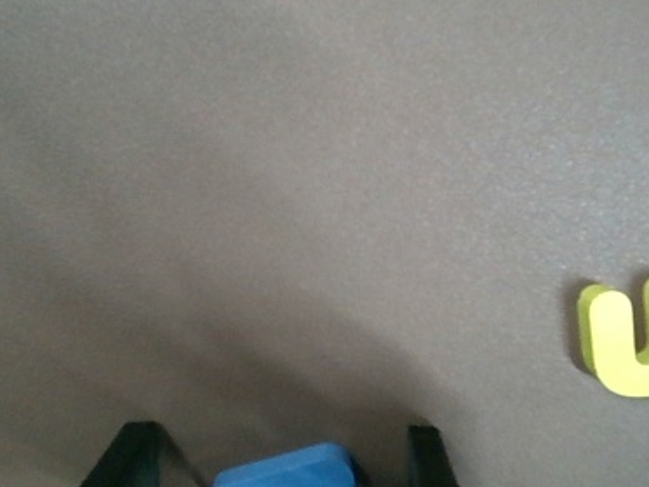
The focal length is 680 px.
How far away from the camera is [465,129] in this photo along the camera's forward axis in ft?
0.466

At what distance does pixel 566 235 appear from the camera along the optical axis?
14.6 centimetres

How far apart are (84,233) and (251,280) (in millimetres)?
38

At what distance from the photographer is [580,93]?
14.1cm

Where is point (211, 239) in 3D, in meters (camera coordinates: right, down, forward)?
(-0.024, -0.001, 0.146)

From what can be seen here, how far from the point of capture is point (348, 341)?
15.0cm

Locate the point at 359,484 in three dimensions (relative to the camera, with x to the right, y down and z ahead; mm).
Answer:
(8, 55, 155)

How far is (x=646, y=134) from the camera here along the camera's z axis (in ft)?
0.467

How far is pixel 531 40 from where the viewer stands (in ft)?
0.456

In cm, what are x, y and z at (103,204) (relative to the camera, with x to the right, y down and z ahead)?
(-4.7, -0.8, 14.5)

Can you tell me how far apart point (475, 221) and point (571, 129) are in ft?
0.092

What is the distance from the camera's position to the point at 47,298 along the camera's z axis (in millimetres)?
148

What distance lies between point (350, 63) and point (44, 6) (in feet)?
0.212

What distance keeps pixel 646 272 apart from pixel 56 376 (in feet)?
0.435

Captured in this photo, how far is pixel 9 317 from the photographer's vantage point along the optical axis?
0.489ft

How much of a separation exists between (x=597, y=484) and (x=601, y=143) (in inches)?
3.05

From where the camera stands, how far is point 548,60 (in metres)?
0.140

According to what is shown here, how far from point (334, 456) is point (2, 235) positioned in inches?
3.42
